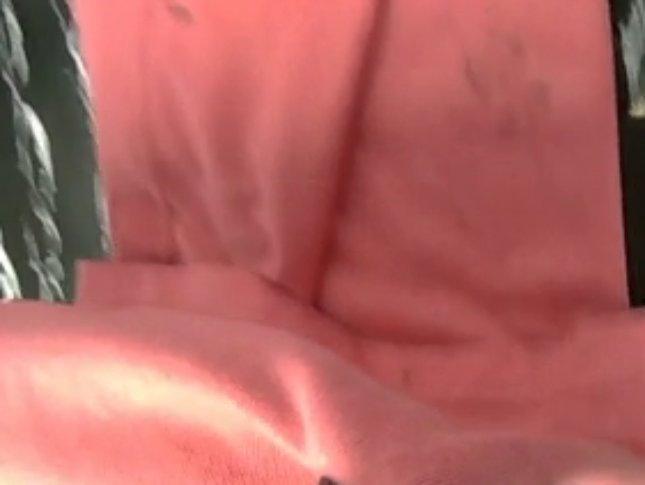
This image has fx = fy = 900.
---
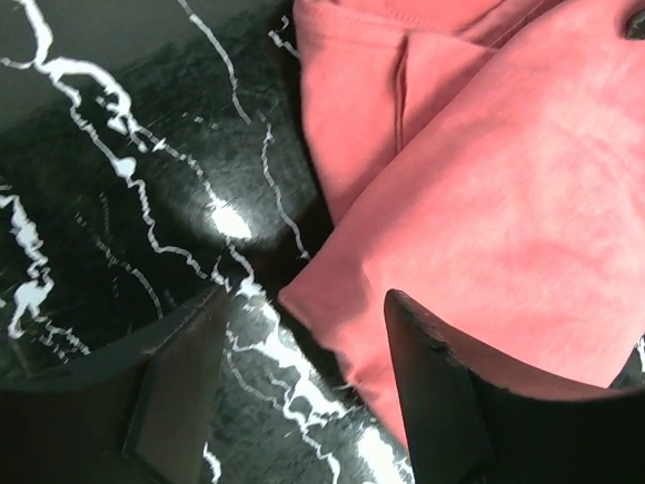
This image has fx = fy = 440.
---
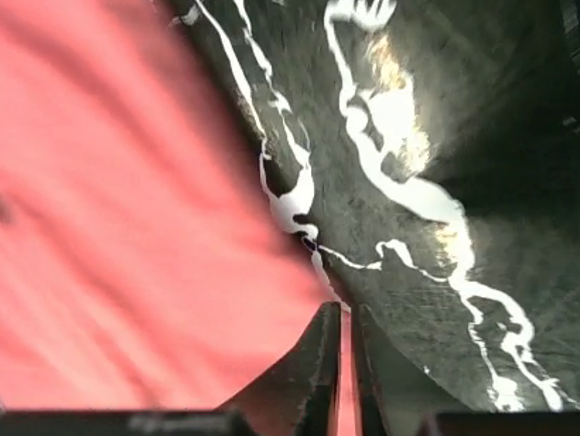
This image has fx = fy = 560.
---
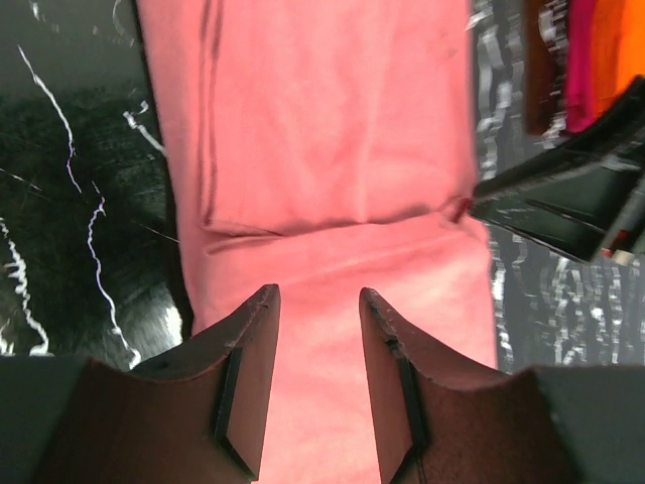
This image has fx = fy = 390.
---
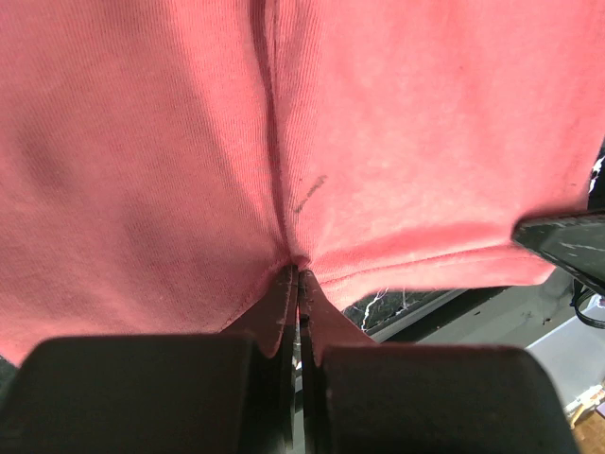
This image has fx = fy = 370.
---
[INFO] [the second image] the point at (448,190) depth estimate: 6.8 inches
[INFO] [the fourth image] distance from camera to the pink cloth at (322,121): 8.2 inches
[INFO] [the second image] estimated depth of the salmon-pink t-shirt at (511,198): 7.4 inches
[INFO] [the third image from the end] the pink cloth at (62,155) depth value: 8.5 inches
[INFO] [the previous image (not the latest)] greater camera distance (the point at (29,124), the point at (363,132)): the point at (363,132)
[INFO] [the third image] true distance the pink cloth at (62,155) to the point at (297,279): 3.9 inches
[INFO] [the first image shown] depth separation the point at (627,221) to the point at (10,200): 7.7 inches
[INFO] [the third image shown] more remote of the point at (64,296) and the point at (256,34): the point at (64,296)
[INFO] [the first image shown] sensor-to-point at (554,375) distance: 9.8 inches
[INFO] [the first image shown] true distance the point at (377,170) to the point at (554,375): 3.4 inches
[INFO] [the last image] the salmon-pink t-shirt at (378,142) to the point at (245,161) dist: 1.9 inches
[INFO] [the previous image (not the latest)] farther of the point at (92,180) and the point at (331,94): the point at (331,94)
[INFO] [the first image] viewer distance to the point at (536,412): 9.7 inches
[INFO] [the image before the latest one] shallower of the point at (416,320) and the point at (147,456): the point at (147,456)
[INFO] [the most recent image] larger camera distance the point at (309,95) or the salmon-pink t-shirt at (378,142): the salmon-pink t-shirt at (378,142)
